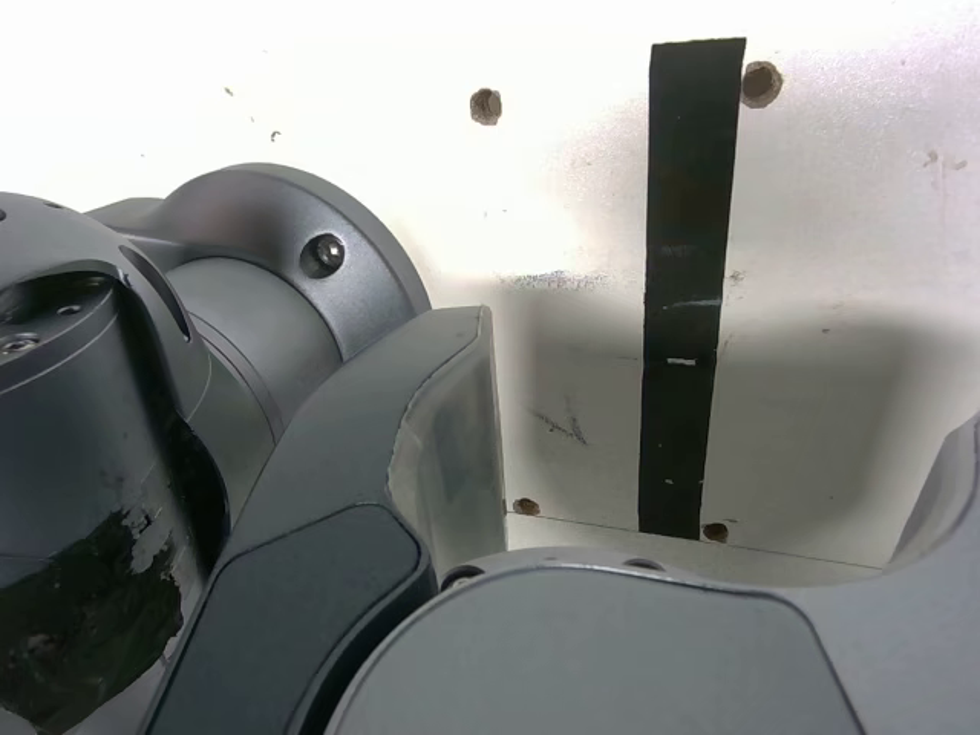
To fit around the black strip at (686,293), the fingers should spread 2.0 centimetres.
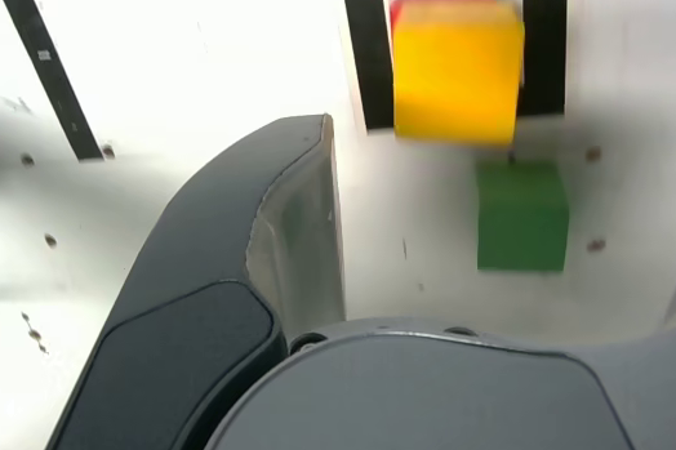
To fit around the green cube at (521,217), the fingers should spread 4.0 centimetres.
